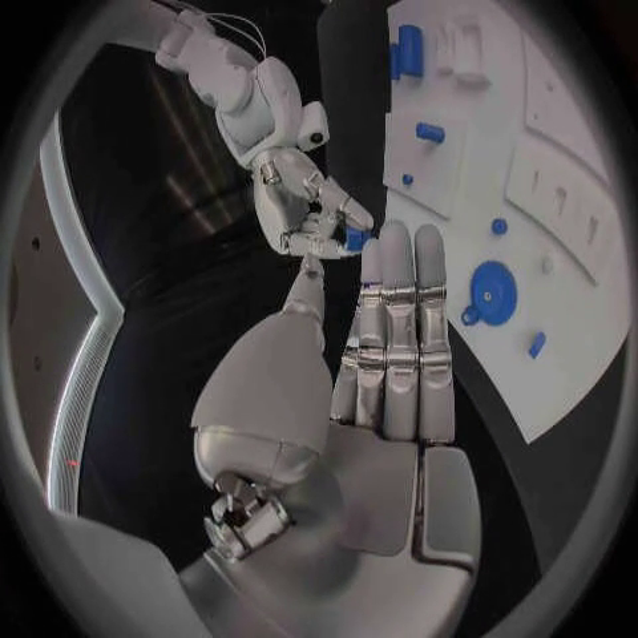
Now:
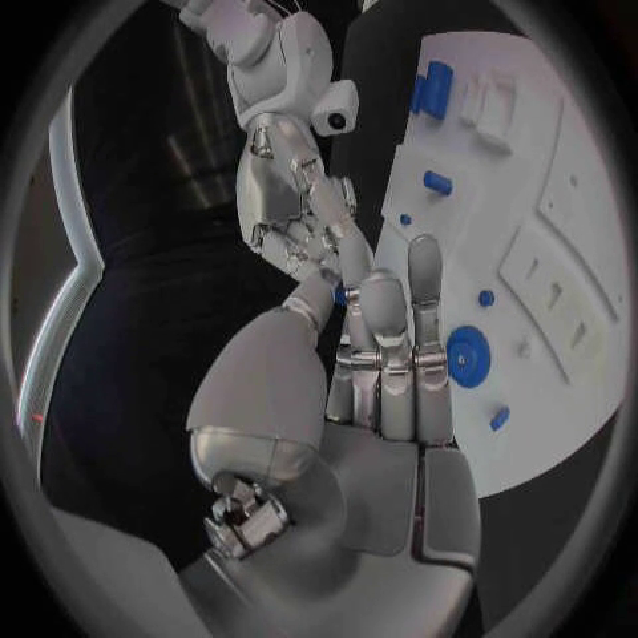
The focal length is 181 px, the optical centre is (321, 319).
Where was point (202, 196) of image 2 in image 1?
[206, 223]
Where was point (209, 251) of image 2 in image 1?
[223, 274]
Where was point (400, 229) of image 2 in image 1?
[404, 191]
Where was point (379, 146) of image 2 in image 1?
[369, 122]
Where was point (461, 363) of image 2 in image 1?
[488, 300]
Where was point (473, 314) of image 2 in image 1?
[490, 247]
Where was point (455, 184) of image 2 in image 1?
[446, 129]
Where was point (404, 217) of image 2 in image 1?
[406, 177]
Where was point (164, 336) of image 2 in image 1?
[191, 363]
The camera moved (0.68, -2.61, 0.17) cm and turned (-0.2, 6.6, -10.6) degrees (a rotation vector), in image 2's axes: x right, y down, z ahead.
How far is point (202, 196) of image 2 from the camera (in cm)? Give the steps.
In image 1: (206, 223)
Lens distortion: too large to triangulate
Depth ≈ 107.3 cm
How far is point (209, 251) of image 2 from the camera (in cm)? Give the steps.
In image 1: (223, 274)
Lens distortion: too large to triangulate
Depth ≈ 115.8 cm
